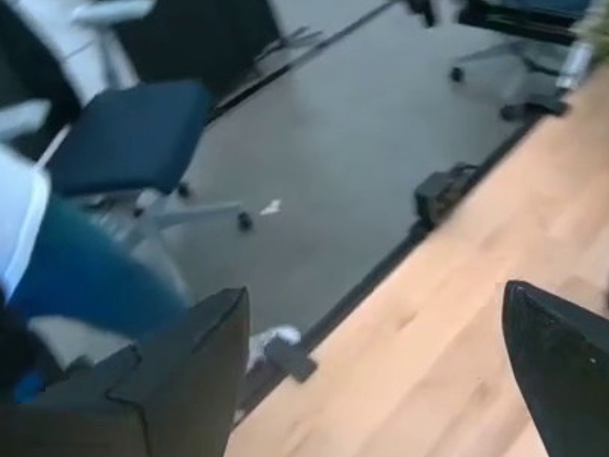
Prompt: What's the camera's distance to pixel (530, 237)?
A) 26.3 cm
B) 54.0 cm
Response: B

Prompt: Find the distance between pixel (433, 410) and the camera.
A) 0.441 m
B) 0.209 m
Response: A

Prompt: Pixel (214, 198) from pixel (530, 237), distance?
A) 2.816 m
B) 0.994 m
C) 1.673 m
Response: C

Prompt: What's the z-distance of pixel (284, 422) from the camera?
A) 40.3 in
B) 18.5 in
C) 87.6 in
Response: B

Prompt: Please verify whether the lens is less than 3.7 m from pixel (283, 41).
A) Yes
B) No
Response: A

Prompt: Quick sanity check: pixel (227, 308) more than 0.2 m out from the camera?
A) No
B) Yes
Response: A

